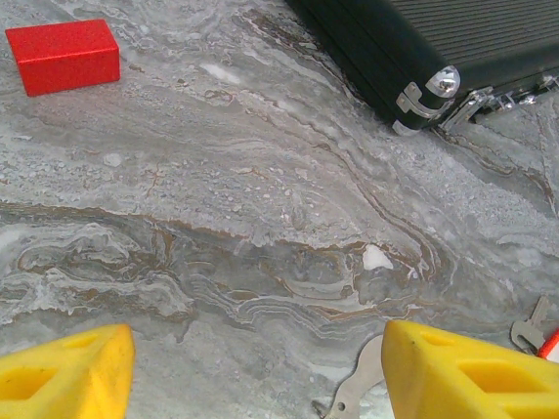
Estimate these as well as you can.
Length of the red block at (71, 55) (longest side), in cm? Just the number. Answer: 5.9
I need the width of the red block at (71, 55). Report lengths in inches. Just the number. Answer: 1.5
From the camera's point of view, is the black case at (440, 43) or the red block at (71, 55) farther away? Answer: black case
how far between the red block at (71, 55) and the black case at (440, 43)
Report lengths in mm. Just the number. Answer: 248
